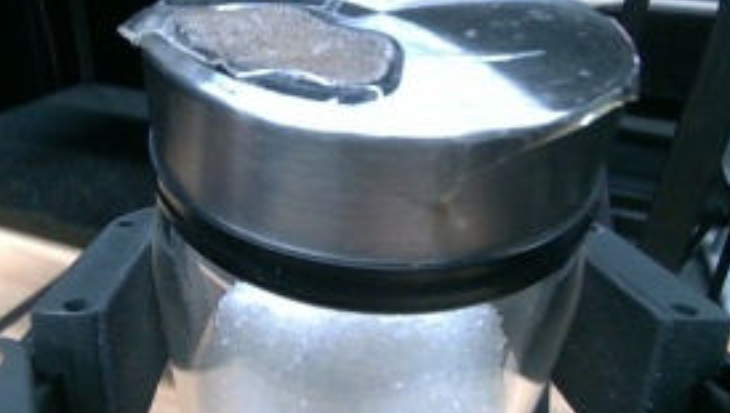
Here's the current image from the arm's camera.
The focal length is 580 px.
viewer distance to the steel lid at column 387, row 134 ... 2 inches
closest between the spot at pixel column 590, row 374 and the spot at pixel column 326, row 363 ... The spot at pixel column 326, row 363
range to the spot at pixel column 456, row 289 ... 2 inches
distance the steel lid at column 387, row 134 to the spot at pixel column 590, row 374 ... 2 inches
the spot at pixel column 366, row 209 depth estimate ... 2 inches
dist the spot at pixel column 456, row 289 to the spot at pixel column 57, row 323 ... 2 inches
